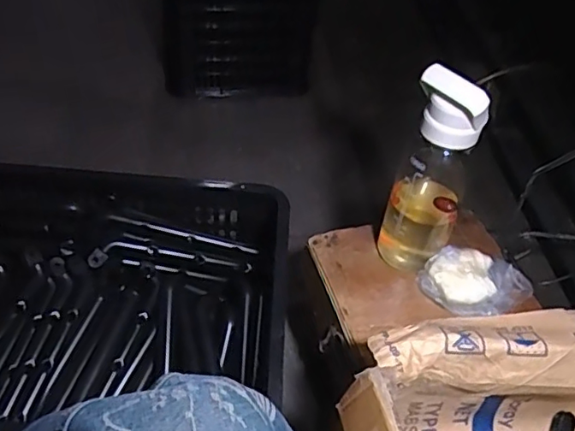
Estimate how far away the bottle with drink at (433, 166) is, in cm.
71.5
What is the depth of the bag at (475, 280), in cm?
75.5
